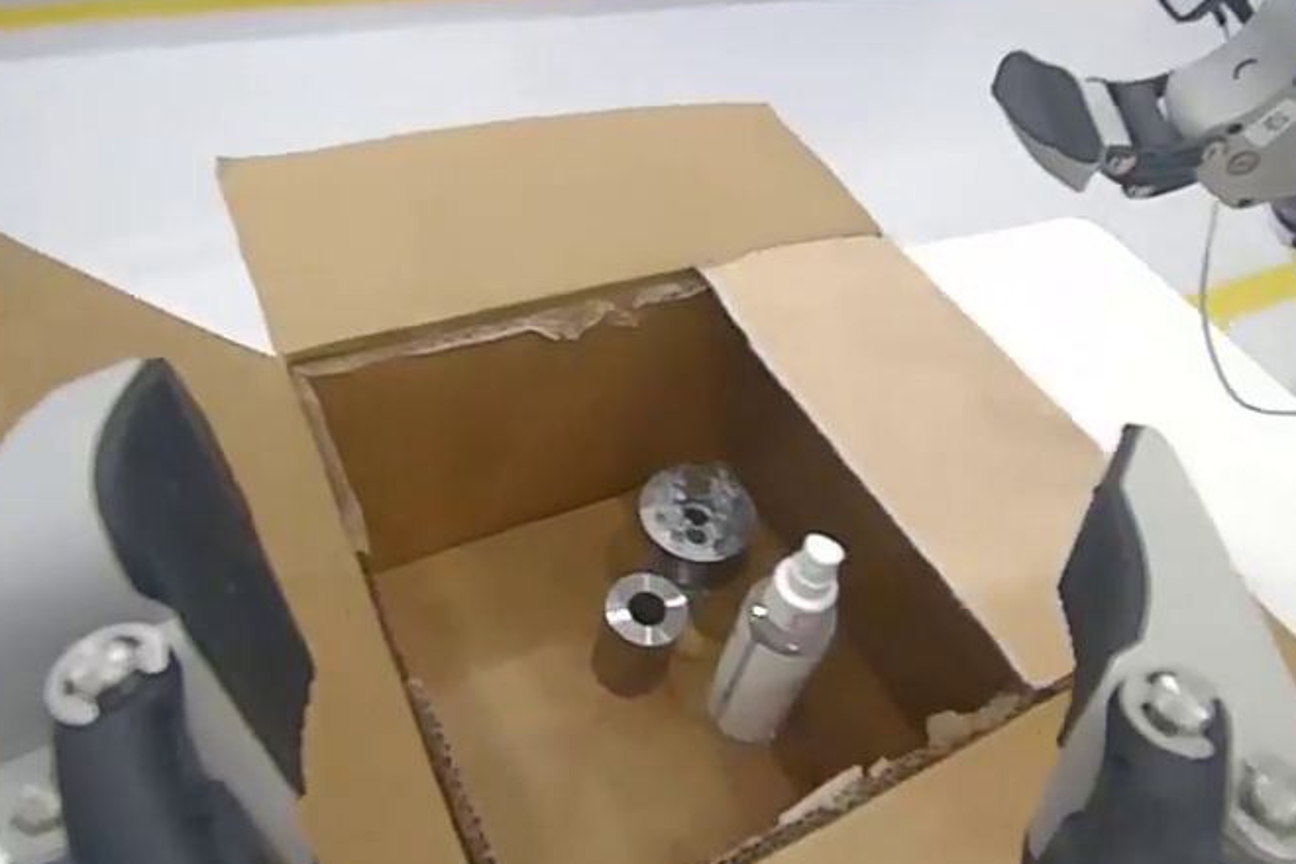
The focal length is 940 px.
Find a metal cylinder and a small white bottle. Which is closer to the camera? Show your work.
Metal cylinder: at (645, 623), depth ≈ 44.3 cm
Small white bottle: at (784, 629), depth ≈ 37.8 cm
Depths: 37.8 < 44.3
Answer: small white bottle
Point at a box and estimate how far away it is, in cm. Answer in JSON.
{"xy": [505, 321], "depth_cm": 40.0}
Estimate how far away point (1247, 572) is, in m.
0.589
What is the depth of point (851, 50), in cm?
254.5
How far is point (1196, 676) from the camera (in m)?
0.084
